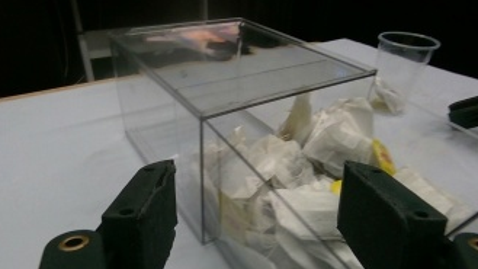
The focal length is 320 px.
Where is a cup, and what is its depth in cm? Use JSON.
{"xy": [406, 48], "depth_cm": 37.2}
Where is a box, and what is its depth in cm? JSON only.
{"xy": [246, 105], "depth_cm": 18.9}
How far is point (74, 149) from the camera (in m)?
0.337
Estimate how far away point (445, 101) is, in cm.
47.3
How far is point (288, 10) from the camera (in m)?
1.731
